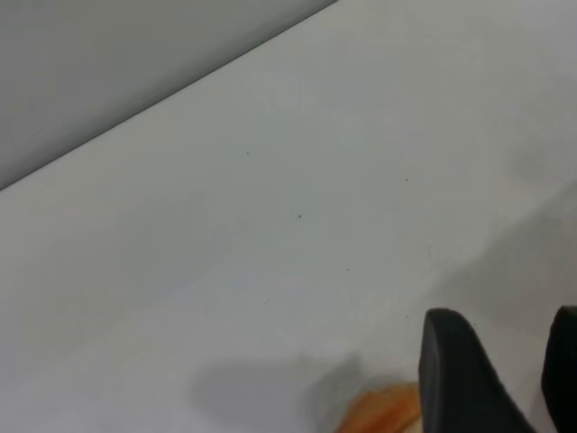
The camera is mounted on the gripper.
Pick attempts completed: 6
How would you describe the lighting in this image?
The lighting is soft and rather dim, with blurry shadows.

Compared with the spot at (45,415), is the point @ (382,410) farther from the camera? Return a boolean.
false

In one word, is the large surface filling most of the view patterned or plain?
Plain

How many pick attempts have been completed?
6 pick attempts have been completed.

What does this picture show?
A close view of a plain pale surface with a few tiny dark specks, with dark gripper fingers and part of an orange-brown object at the bottom edge.

